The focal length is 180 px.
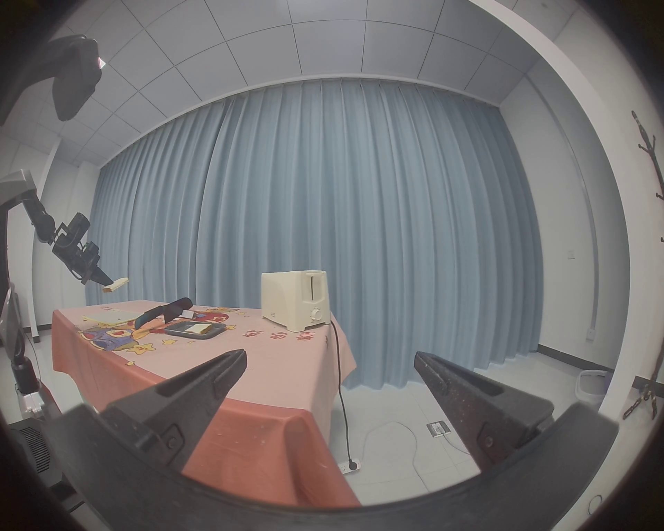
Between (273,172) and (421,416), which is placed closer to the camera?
(421,416)

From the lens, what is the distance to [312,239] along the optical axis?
50.07 inches

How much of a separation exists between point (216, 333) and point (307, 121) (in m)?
1.756

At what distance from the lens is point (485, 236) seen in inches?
46.39

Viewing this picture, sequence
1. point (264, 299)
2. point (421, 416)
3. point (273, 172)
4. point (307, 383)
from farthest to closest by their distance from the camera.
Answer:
point (273, 172) → point (421, 416) → point (264, 299) → point (307, 383)

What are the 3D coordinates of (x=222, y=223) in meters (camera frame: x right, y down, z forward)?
(-0.865, -0.334, 1.300)

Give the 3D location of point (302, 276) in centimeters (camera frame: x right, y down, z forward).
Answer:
(-7.5, 3.0, 47.4)

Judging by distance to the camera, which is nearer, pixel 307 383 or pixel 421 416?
pixel 307 383

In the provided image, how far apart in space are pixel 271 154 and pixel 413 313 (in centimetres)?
167.6

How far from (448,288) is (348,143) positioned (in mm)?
1376

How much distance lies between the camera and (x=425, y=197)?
1244 millimetres

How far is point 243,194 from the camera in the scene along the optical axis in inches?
51.01

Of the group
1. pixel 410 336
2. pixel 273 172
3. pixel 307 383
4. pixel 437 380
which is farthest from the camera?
pixel 273 172

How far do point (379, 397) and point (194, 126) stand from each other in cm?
317.8

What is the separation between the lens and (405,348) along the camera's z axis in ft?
3.909

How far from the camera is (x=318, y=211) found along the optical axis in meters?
1.257

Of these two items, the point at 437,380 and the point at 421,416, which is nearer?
the point at 437,380

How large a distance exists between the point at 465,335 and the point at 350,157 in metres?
1.685

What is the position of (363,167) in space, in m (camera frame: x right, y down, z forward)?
(0.253, -0.753, 1.283)

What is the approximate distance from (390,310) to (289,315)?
97.0 centimetres

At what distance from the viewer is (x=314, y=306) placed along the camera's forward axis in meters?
0.489

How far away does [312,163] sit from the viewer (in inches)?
51.58

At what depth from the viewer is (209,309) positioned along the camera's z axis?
2.351 feet
